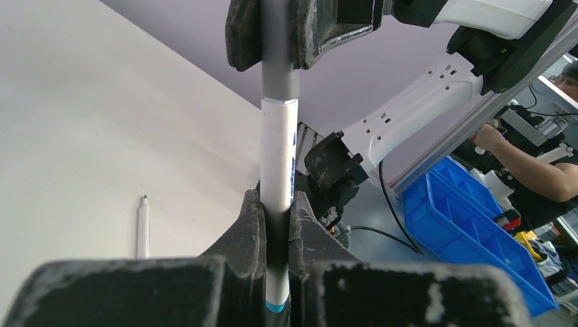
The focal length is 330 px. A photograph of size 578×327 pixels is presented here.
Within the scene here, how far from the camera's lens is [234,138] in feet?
2.017

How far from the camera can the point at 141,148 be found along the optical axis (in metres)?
0.461

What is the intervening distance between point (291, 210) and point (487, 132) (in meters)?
1.207

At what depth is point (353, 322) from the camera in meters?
0.031

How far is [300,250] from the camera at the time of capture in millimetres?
81

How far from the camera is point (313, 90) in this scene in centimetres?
76.8

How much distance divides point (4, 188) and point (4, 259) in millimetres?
78

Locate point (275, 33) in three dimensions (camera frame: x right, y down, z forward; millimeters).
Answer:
(-4, -36, 90)

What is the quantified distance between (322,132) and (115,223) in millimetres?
552

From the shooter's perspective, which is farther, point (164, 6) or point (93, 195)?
point (164, 6)

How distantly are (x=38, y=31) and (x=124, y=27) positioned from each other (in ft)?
0.603

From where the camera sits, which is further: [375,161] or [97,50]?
[97,50]

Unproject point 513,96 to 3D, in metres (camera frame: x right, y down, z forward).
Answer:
(0.466, -0.140, 0.685)

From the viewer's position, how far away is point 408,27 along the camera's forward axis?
26.65 inches

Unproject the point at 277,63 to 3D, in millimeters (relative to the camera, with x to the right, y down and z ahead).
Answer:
(-3, -28, 93)

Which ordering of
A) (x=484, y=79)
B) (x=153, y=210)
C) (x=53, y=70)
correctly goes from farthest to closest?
(x=53, y=70) → (x=484, y=79) → (x=153, y=210)

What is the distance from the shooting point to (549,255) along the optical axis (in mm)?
3472

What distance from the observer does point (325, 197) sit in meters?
0.483

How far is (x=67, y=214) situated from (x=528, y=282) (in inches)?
35.91

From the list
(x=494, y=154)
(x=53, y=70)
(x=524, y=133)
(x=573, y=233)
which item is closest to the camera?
(x=53, y=70)

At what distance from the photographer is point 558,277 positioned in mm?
3465

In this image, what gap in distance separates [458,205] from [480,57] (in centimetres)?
54.1

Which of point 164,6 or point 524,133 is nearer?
point 164,6
